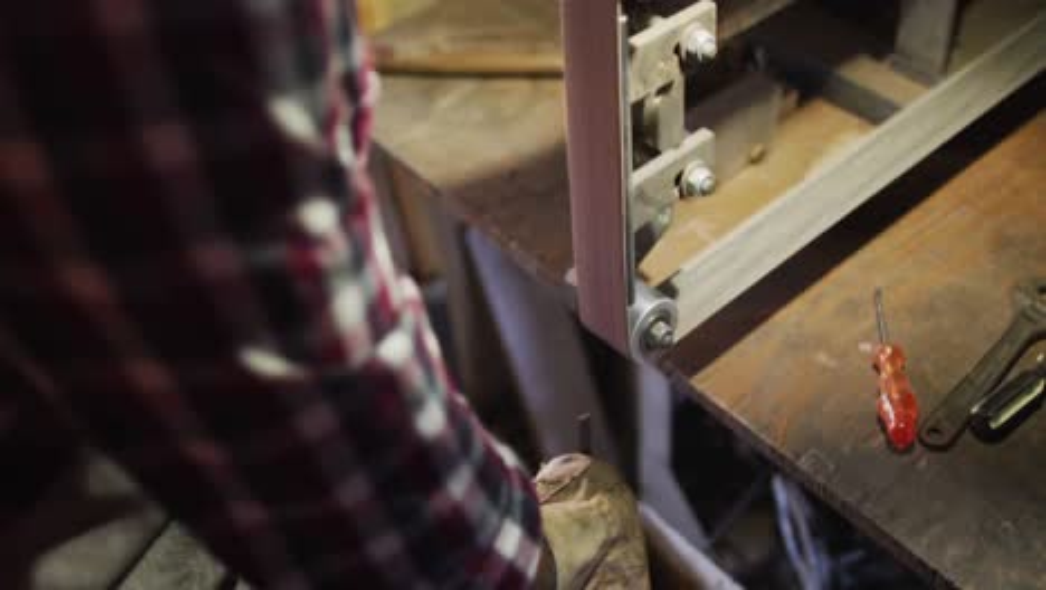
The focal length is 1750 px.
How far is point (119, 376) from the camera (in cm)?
115.5
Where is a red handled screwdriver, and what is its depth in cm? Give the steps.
Position in the image: (895, 387)
Edge pixels: (877, 289), (904, 448)
Apparent size = sqrt((904 - 877)**2 + (448 - 289)**2) = 161 px
True size ~ 15.0 cm
Distance = focal length * true size / apparent size = 1750 * 15.0 / 161 = 163.0 cm
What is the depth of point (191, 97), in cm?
107.9
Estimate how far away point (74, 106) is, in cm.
106.6
